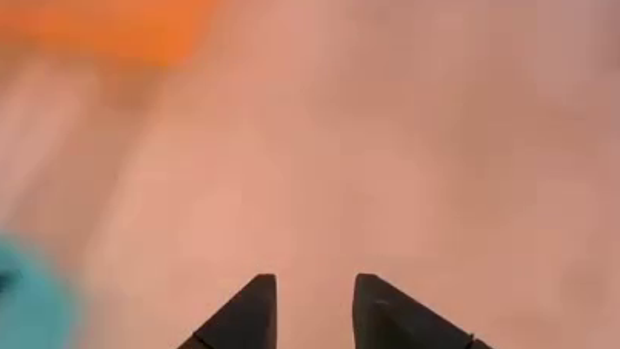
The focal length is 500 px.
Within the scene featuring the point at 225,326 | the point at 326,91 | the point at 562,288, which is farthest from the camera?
the point at 326,91

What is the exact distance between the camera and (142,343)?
0.765 ft

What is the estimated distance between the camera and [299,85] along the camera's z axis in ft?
0.946

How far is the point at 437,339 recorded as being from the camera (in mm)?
73

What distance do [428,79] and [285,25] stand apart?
0.297 feet

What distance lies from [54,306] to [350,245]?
0.509 ft

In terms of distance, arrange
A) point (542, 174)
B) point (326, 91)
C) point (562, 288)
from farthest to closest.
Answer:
point (326, 91) > point (542, 174) > point (562, 288)

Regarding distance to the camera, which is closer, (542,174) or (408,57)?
(542,174)

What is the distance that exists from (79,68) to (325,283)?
0.201m

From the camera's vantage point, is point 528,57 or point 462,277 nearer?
point 462,277

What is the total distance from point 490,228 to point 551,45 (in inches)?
4.49

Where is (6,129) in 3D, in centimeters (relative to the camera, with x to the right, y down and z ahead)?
(-18.2, -2.7, 28.7)

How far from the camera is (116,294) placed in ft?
0.800

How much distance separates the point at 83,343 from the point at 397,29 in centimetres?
24.2

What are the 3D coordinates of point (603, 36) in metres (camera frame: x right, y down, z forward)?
(0.159, -0.075, 0.290)

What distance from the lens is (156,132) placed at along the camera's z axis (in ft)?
0.921

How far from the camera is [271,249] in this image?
0.250 m

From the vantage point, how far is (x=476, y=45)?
0.293m

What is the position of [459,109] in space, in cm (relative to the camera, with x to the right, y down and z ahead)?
(7.9, -3.4, 27.7)

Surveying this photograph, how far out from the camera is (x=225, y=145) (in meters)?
0.275

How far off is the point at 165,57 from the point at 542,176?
21.9cm

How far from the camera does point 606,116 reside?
27.1cm

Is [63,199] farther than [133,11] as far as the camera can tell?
No
